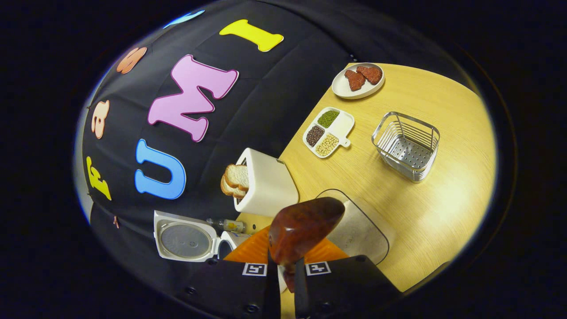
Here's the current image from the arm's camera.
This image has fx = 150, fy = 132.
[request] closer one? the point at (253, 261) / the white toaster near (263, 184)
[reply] The point at (253, 261)
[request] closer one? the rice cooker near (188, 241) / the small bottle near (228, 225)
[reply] The rice cooker
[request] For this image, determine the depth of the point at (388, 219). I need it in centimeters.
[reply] Around 18.7 centimeters
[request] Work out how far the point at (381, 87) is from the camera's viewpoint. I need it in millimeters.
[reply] Around 272 millimeters
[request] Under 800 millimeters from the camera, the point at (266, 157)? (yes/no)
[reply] Yes
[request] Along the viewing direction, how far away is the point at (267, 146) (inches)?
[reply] Around 25.1 inches
